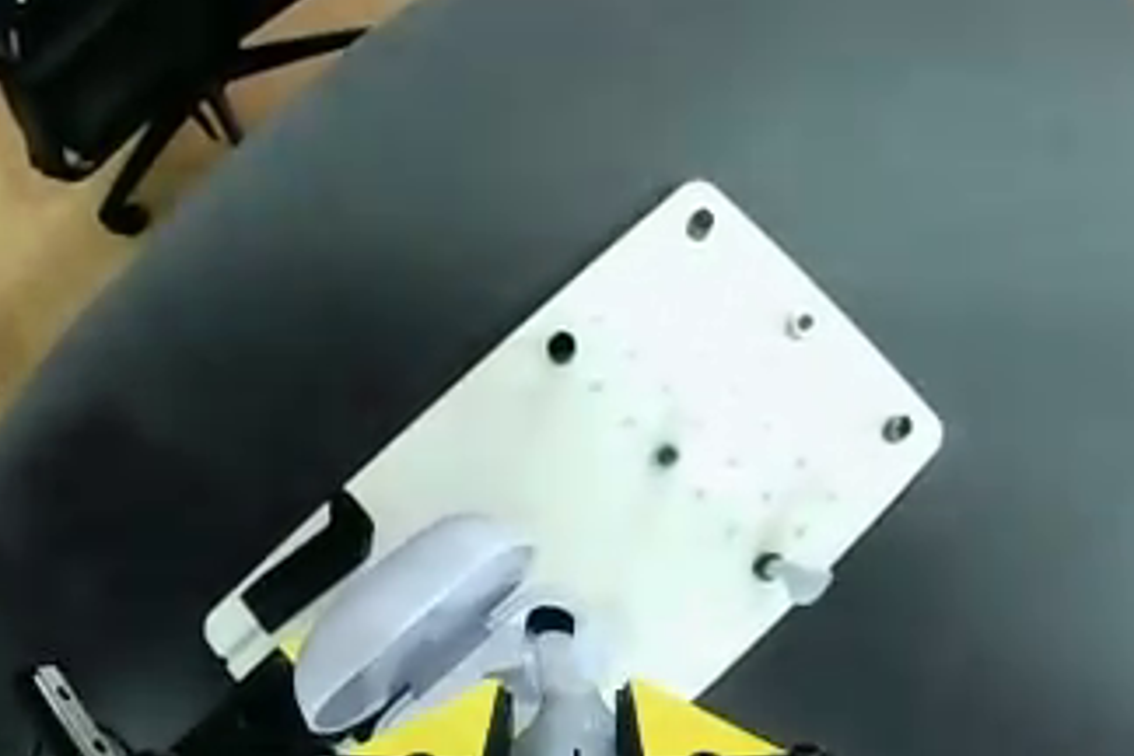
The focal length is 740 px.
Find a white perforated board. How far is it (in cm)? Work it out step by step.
Position in the image: (719, 358)
Endpoints: (537, 581), (838, 310)
Size in pixels = √((838 − 537)² + (581 − 310)²) = 405 px
Actual size ≈ 17.1 cm
Distance from the camera = focal length × actual size ÷ size in pixels = 740 × 17.1 ÷ 405 = 31.2 cm
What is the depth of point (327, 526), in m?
0.273
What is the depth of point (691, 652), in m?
0.285
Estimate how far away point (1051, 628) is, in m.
0.290
